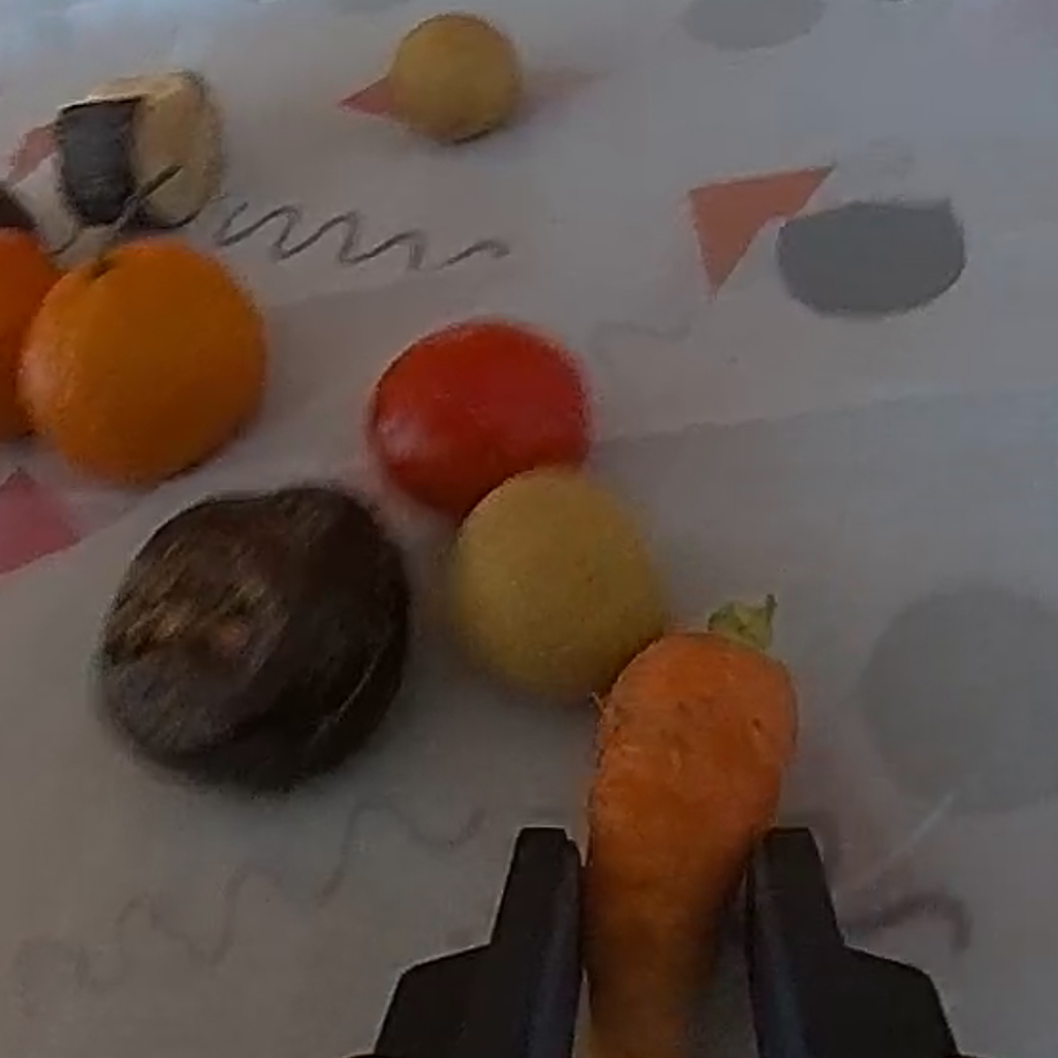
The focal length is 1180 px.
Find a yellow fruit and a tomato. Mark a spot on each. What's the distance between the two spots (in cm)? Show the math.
Yellow fruit: at (549, 580), depth ≈ 13.5 cm
Tomato: at (483, 414), depth ≈ 14.8 cm
Offset across the image ≈ 2.3 cm
Depth offset = 14.8 − 13.5 = 1.3 cm
Distance = √(offset across the image² + depth offset²) = √(2.3² + 1.3²) = 2.6 cm
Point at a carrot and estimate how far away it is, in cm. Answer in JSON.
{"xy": [679, 843], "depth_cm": 11.4}
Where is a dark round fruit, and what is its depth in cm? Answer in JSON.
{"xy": [254, 637], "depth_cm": 13.1}
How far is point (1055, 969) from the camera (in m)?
0.114
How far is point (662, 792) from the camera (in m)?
0.116
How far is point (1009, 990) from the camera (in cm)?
11.4
